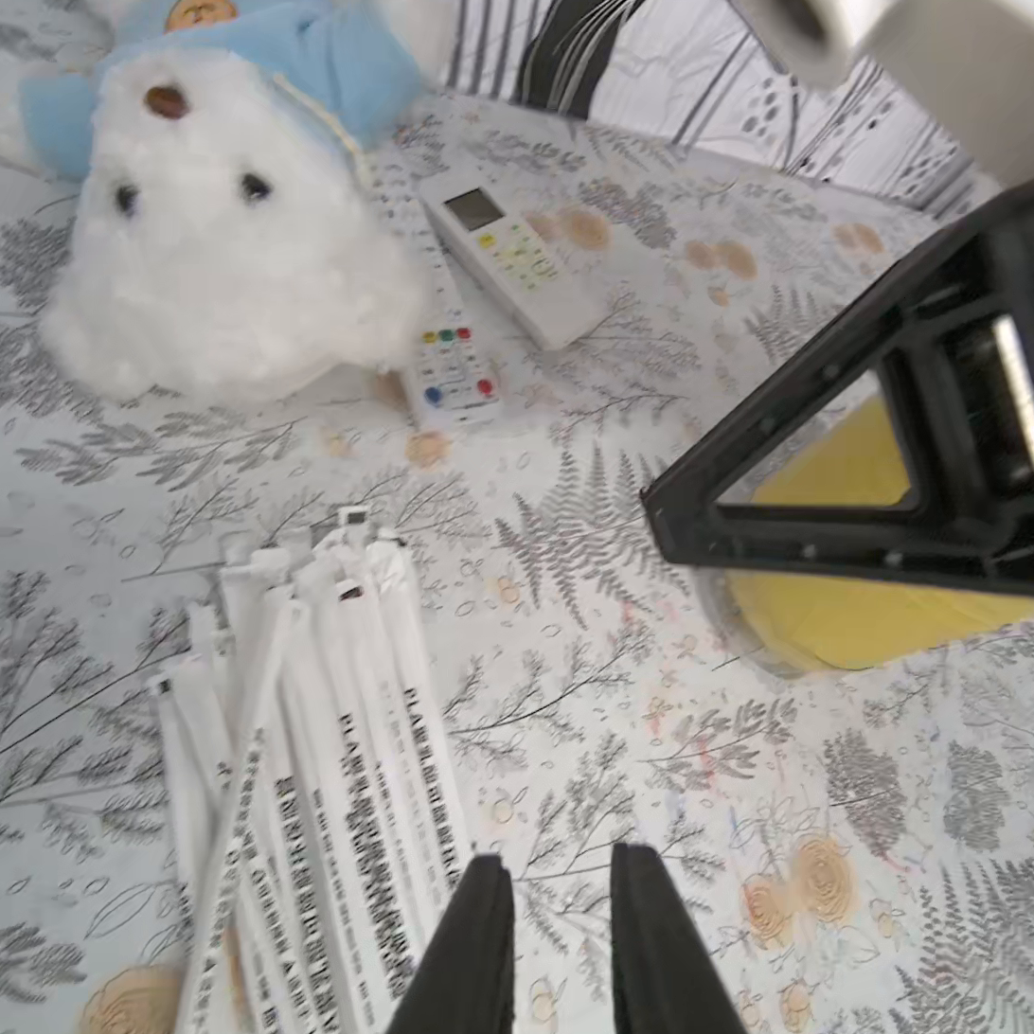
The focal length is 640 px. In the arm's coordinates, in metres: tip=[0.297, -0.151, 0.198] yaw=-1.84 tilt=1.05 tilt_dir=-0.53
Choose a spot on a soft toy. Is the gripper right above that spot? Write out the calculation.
Soft toy: pixel (242, 278)
Going straight down, the gripper lands at: (358, 899)
Offset right in the image ≈ -0.082 m
Offset up in the image ≈ 0.187 m
Image right, in the arm's axes = (cos(yaw), sin(yaw)) = (cos(-1.84), sin(-1.84)) = (-0.266, -0.964)
Image up, in the arm's axes = (-sin(yaw), cos(yaw)) = (0.964, -0.266)
Move = offset right × image right + offset up × image up = -0.082 × (-0.266, -0.964) + 0.187 × (0.964, -0.266) = (0.202, 0.029) m
New position = tip + move = (0.297, -0.151) + (0.202, 0.029) = (0.499, -0.122) m
Length of the move = √(0.202² + 0.029²) = 0.204 m
Lined up (within 0.02 m)? 0.204 ≥ 0.02, so no
